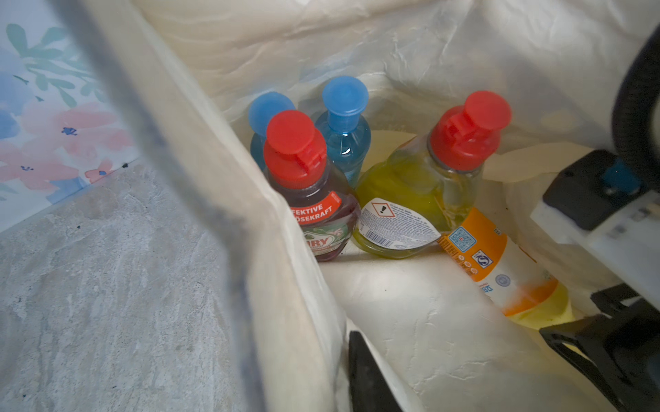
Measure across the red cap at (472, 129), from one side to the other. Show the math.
Physical size ≈ 2.9 cm
Edge pixels: (452, 108), (493, 152)
Size in pixels = sqrt((493 - 452)^2 + (152 - 108)^2) = 60 px
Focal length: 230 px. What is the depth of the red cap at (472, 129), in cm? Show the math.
Depth = focal length * physical size / size in pixels = 230 * 2.9 / 60 = 11.1 cm
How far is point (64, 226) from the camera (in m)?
0.300
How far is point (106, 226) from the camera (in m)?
0.299
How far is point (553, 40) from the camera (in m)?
0.120
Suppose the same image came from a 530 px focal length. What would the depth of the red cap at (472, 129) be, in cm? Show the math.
Depth = focal length * physical size / size in pixels = 530 * 2.9 / 60 = 25.6 cm
